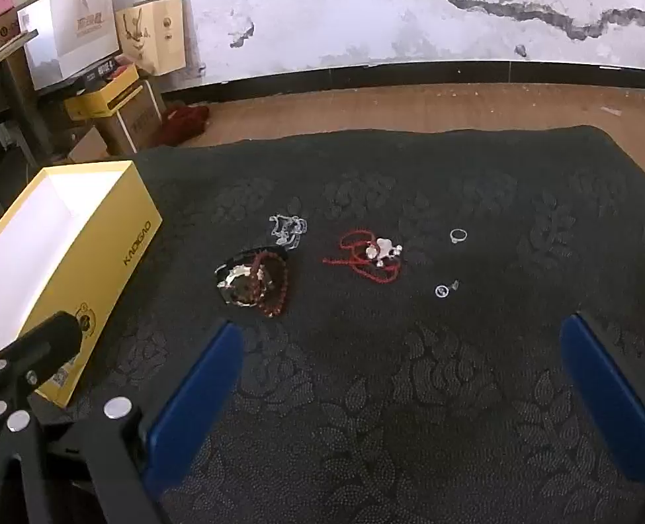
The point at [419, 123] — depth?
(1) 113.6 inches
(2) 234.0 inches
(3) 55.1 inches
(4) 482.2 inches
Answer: 3
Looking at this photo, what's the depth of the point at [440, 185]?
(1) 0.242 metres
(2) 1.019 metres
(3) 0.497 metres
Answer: 3
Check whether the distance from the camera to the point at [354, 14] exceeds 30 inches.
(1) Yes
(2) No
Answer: 1
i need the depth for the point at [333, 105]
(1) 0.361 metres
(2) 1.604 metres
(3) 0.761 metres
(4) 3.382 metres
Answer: 2
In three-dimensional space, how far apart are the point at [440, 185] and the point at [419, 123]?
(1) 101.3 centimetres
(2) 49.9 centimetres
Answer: 1
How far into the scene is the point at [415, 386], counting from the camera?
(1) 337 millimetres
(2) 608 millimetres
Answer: 1
